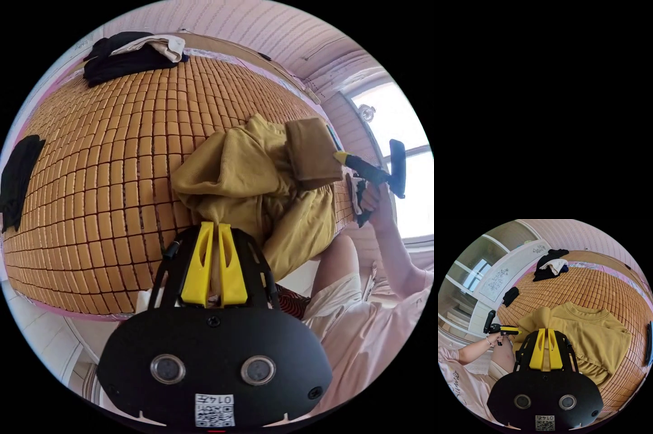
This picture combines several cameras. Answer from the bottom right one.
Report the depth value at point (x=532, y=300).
434 millimeters

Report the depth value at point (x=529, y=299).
452 millimeters

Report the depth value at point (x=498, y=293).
737 millimeters

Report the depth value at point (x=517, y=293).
592 millimeters

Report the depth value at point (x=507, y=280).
713 millimeters

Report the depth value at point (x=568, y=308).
283 millimeters

